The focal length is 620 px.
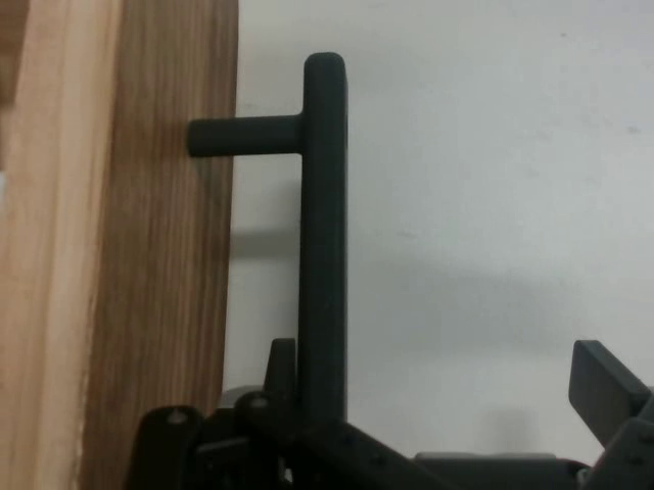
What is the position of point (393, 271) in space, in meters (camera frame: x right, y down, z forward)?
(0.029, 0.012, 0.269)

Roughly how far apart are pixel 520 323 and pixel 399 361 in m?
0.052

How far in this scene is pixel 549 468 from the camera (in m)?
0.108

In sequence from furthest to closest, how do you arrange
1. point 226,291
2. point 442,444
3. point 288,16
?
point 288,16
point 226,291
point 442,444

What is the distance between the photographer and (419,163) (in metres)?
0.279

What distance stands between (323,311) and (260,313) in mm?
111

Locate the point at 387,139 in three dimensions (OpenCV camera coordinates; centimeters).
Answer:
(2.8, -4.8, 28.4)

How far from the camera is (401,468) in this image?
0.100m

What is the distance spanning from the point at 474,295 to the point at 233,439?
0.160 m

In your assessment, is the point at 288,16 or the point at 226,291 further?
the point at 288,16

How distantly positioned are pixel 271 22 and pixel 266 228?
0.349 ft

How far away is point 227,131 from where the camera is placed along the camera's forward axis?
0.201m

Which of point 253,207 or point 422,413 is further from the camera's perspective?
point 253,207

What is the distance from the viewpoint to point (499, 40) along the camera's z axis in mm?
287

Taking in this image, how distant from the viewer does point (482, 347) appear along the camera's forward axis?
0.255 meters

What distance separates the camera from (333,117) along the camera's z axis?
0.185 m

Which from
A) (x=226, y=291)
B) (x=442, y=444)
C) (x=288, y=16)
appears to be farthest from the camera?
(x=288, y=16)

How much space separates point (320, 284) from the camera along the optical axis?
0.556 ft

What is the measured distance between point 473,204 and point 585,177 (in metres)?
0.047

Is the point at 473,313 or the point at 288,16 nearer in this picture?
the point at 473,313

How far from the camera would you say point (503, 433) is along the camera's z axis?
0.246 meters

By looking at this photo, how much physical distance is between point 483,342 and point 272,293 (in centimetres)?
9.3

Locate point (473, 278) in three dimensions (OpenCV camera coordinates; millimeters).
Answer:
(62, 14, 262)
